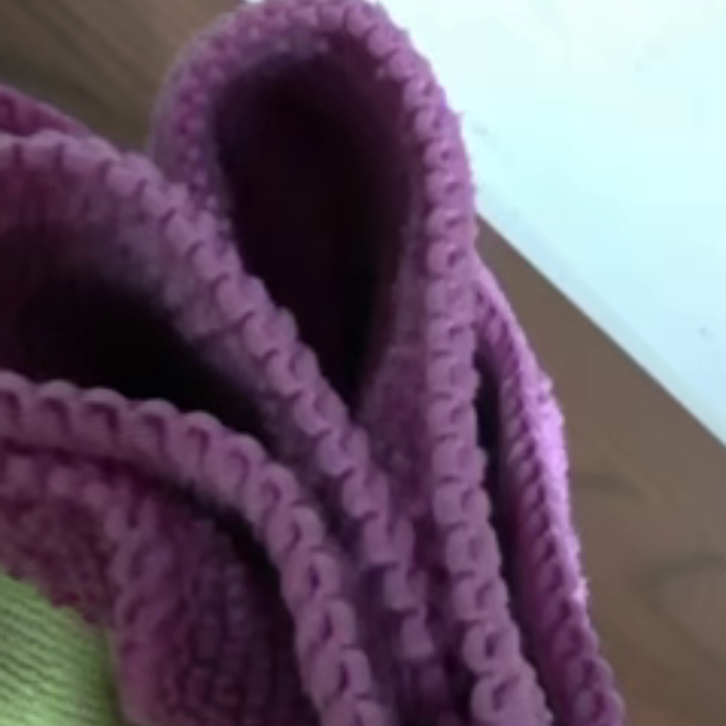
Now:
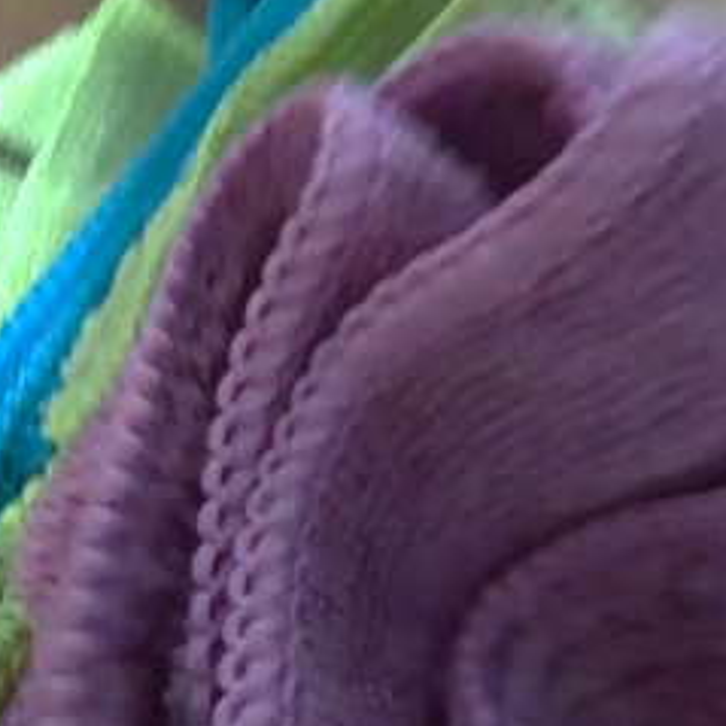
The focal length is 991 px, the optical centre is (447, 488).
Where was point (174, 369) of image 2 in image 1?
moved
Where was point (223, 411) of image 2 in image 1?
moved
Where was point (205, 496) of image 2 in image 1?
moved
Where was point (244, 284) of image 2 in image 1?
moved
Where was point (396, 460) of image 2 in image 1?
moved
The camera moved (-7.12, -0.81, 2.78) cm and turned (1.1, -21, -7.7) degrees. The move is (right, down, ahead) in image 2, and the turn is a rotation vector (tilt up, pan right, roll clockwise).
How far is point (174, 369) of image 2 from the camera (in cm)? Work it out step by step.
In image 1: it moved, so can't triangulate
Depth by eye ≈ 7.4 cm
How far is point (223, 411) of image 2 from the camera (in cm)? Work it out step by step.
In image 1: it moved, so can't triangulate
Depth by eye ≈ 7.3 cm
